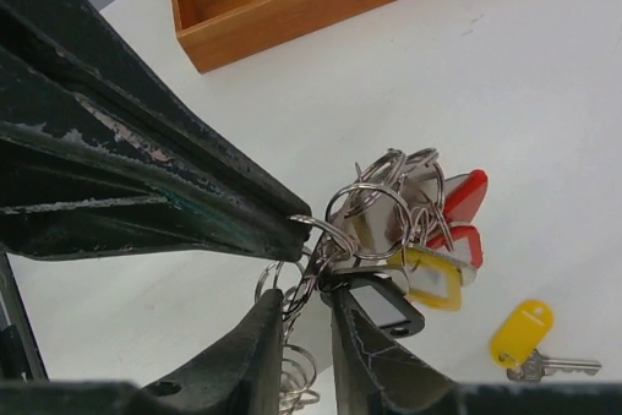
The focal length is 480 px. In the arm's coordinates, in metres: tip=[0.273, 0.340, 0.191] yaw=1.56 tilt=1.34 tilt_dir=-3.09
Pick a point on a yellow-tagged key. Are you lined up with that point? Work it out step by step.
Yellow-tagged key: pixel (528, 337)
Going straight down, the gripper lands at: (307, 296)
Gap right in the picture ~ 0.097 m
Gap up in the picture ~ 0.023 m, ignoring height (the point only appears below the landing spot because of the viewpoint)
Picture right, in the arm's axes = (cos(yaw), sin(yaw)) = (cos(1.56), sin(1.56)) = (0.011, 1.000)
Picture up, in the arm's axes = (-sin(yaw), cos(yaw)) = (-1.000, 0.011)
Move = gap right * picture right + gap up * picture up = 0.097 * (0.011, 1.000) + 0.023 * (-1.000, 0.011) = (-0.022, 0.097) m
Target = tip + move = (0.273, 0.340) + (-0.022, 0.097) = (0.251, 0.437) m
Distance to move = sqrt((-0.022)**2 + 0.097**2) = 0.099 m
Lined up (within 0.02 m)? 0.099 >= 0.02, so no
